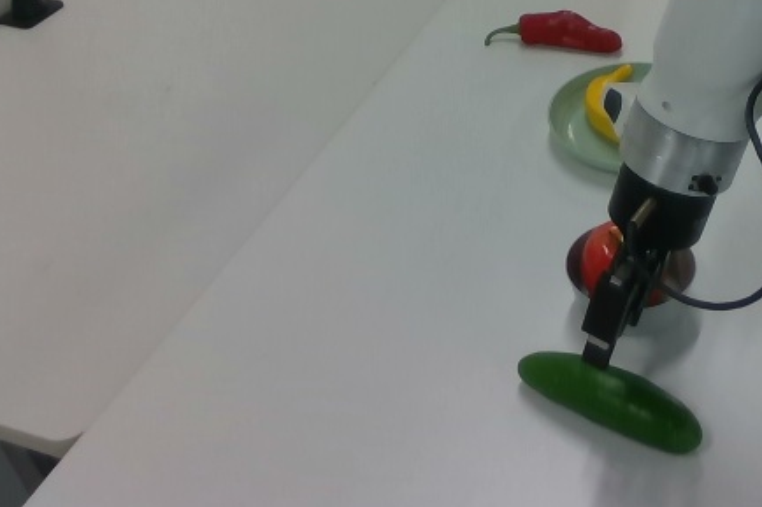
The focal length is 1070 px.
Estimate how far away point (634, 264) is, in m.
0.795
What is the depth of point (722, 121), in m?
0.727
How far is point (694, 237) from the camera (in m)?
0.789
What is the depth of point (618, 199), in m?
0.792
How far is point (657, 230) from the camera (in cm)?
77.6
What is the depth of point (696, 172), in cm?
74.3
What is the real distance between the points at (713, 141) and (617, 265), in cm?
12.8
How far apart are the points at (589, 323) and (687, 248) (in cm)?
9.2
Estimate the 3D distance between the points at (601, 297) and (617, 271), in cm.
2.3
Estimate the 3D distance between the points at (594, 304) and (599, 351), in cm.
5.9
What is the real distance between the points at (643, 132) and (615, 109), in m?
0.068
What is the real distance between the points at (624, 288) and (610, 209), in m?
0.064
